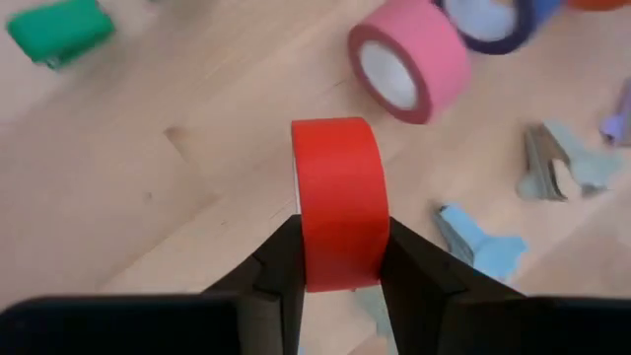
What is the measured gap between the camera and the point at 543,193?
22.4 cm

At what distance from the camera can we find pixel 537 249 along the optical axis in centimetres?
24.2

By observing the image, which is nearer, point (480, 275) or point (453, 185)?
point (480, 275)

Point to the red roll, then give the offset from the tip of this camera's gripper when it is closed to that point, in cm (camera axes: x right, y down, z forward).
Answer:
(337, 201), offset (-0.4, -1.2, -2.0)

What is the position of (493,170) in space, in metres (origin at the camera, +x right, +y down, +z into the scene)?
(0.126, -0.005, 0.223)

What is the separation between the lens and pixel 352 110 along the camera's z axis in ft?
0.640

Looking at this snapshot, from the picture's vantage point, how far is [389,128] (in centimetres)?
20.2

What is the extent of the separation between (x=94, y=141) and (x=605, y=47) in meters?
0.339

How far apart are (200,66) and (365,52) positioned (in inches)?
3.49

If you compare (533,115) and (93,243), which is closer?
(93,243)

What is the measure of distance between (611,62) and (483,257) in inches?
7.10

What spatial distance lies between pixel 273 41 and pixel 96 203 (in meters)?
0.132

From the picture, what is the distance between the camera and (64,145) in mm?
165

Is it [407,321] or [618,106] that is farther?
[618,106]

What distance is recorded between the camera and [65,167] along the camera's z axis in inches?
6.57

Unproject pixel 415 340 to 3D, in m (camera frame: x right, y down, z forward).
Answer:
(0.023, 0.038, 0.073)

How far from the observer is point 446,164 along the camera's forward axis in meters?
0.214

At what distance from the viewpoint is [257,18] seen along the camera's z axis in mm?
176
